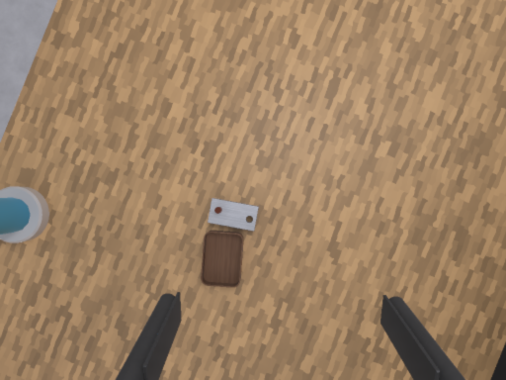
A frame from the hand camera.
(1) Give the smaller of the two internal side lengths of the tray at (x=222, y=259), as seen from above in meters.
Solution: 0.06 m
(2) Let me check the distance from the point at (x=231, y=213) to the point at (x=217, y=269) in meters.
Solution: 0.10 m
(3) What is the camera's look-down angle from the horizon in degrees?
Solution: 89°
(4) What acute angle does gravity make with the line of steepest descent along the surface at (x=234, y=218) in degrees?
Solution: 90°
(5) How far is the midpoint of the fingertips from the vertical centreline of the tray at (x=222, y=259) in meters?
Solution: 0.09 m
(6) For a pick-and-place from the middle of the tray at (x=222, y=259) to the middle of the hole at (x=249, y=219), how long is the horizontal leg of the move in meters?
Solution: 0.08 m
